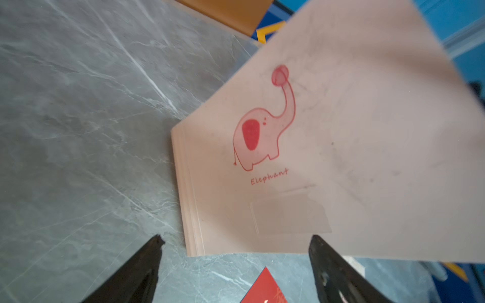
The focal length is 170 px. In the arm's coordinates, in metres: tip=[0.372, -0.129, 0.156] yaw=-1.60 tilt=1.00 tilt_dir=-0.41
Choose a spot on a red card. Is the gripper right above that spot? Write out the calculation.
Red card: at (265, 292)
Where the gripper would land: (179, 238)
Gap right in the picture ≈ 0.127 m
Gap up in the picture ≈ -0.064 m
Picture right, in the arm's axes = (cos(yaw), sin(yaw)) = (cos(-1.60), sin(-1.60)) = (-0.029, -1.000)
Picture up, in the arm's axes = (-sin(yaw), cos(yaw)) = (1.000, -0.029)
Move = gap right × picture right + gap up × picture up = 0.127 × (-0.029, -1.000) + (-0.064) × (1.000, -0.029) = (-0.068, -0.125) m
Target = tip + move = (0.372, -0.129) + (-0.068, -0.125) = (0.304, -0.254) m
Length of the move = √((-0.068)² + (-0.125)²) = 0.142 m
Lined up (within 0.02 m)? 0.142 ≥ 0.02, so no
